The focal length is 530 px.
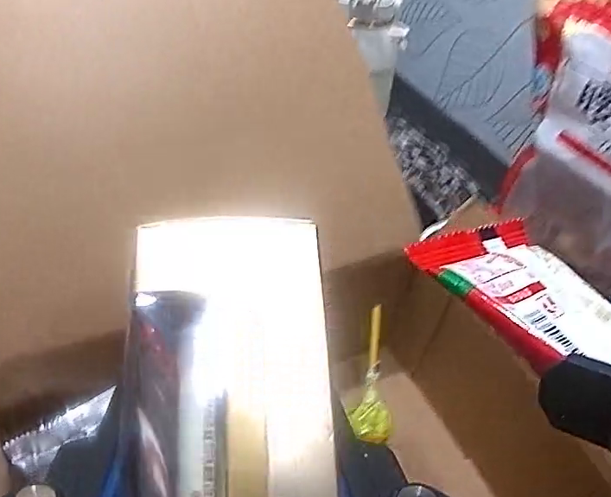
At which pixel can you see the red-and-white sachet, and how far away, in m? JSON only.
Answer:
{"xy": [525, 297], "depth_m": 0.134}

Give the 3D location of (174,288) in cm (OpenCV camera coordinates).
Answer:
(-2.3, 0.7, 9.2)

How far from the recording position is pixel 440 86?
2.143 feet

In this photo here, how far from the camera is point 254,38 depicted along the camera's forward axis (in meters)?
0.252

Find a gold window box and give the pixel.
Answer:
(231,453)

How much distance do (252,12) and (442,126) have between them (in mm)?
364

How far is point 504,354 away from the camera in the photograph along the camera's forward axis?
0.795 feet

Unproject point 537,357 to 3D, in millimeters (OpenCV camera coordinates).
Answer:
(57, 25, 117)

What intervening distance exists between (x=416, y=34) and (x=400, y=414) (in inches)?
21.58

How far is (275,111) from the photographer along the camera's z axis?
0.826ft

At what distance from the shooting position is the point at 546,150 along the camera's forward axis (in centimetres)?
31.0

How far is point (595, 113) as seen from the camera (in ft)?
0.924

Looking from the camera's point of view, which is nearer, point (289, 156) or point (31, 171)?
point (31, 171)

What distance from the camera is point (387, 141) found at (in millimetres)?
277

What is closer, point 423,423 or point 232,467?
point 232,467

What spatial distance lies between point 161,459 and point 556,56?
32.1 centimetres

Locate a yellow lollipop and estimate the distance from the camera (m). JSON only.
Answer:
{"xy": [366, 410], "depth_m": 0.269}

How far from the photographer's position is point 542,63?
0.307 metres

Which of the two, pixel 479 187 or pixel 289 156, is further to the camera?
pixel 479 187

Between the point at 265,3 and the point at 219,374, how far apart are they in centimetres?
22.8

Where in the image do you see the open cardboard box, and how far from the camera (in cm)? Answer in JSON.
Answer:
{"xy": [135, 89], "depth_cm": 22.5}
